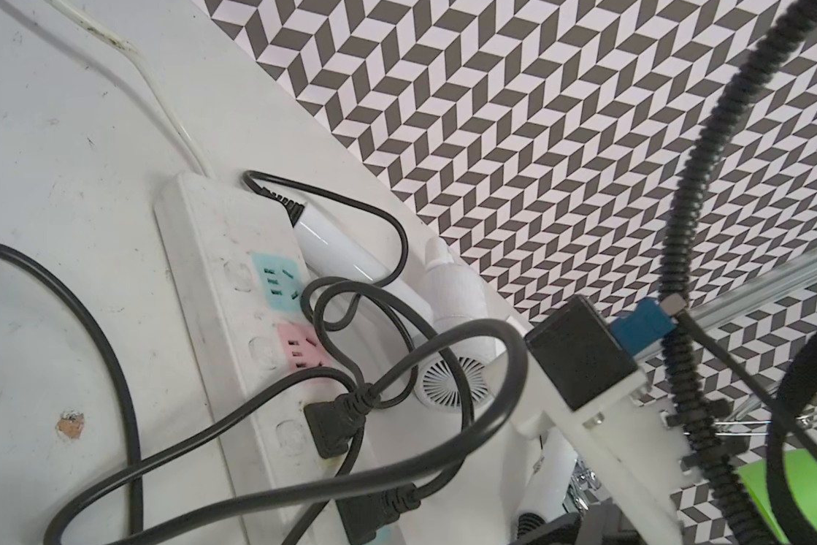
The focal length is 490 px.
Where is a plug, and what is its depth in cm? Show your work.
Position in the image: (366, 511)
Endpoints: (342, 524), (418, 505)
Apparent span = √((418 − 342)² + (524 − 505)²) = 78 px
Actual span ≈ 3.8 cm
Distance = focal length × actual span / apparent span = 490 × 3.8 / 78 = 23.9 cm
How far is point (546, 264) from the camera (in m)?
0.727
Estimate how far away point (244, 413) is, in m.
0.231
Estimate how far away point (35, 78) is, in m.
0.264
